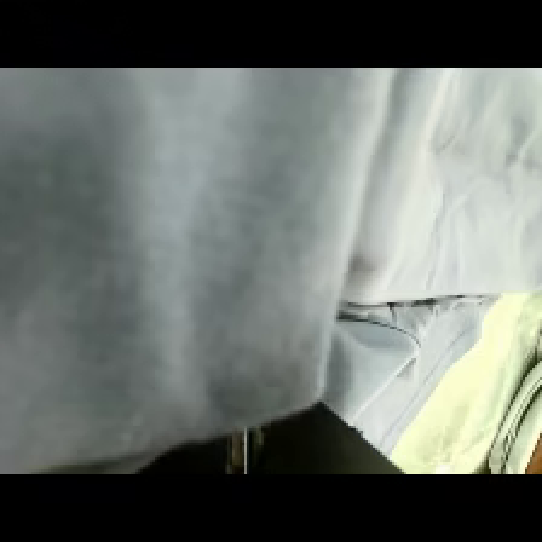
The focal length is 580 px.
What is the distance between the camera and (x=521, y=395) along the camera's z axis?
0.58m
